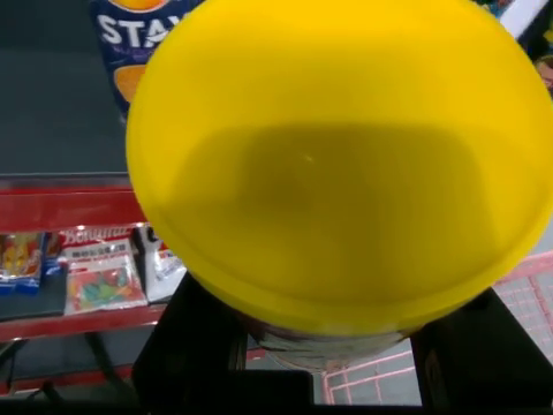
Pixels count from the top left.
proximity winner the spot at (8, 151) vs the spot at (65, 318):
spot at (8, 151)
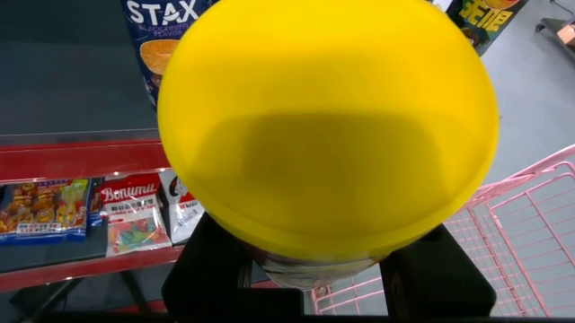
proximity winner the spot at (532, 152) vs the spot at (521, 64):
spot at (532, 152)
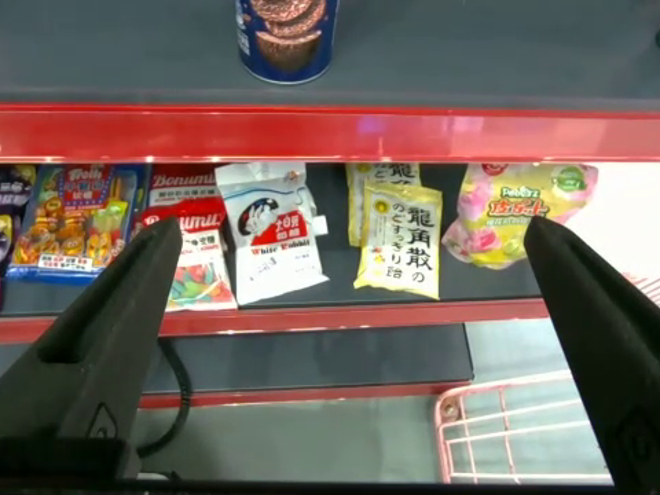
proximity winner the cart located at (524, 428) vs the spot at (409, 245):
spot at (409, 245)
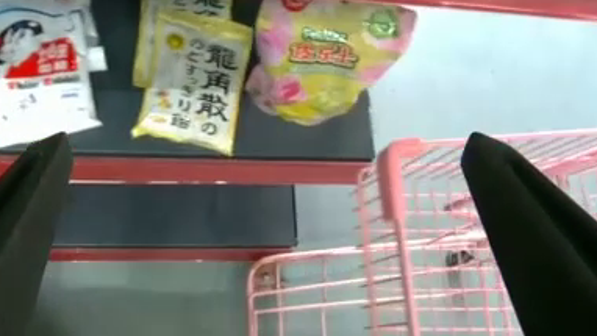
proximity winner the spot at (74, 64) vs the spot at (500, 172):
spot at (500, 172)
